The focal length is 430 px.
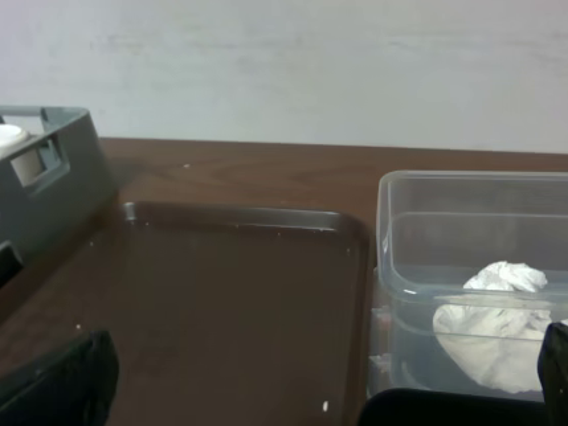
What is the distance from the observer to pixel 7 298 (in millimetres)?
370

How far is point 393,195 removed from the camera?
0.308 metres

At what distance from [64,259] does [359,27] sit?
0.423 meters

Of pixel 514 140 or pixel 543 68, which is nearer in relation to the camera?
pixel 543 68

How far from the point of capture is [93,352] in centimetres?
9.3

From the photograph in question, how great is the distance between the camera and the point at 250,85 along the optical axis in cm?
60.4

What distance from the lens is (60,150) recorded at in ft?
1.482

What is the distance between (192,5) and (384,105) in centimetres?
28.5

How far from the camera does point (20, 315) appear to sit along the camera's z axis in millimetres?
354

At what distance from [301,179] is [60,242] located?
26.9cm

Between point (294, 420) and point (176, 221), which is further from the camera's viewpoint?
point (176, 221)

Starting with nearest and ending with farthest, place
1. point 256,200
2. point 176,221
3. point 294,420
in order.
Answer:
point 294,420
point 176,221
point 256,200

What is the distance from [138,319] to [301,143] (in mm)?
369

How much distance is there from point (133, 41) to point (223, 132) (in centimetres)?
17.4

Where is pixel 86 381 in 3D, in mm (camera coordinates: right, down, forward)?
(-40, 34, 91)

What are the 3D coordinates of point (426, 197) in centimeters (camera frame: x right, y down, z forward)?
(10.6, -1.1, 31.1)

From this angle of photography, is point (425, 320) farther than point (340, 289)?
No

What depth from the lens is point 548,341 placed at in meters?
0.085

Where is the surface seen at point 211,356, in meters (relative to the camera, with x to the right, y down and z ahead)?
(-0.050, 0.100, 0.307)

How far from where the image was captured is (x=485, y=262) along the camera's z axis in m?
0.339

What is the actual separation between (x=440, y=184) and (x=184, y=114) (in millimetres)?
454

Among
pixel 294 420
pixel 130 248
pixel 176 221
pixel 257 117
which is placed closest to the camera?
pixel 294 420

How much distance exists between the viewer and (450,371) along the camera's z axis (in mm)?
271
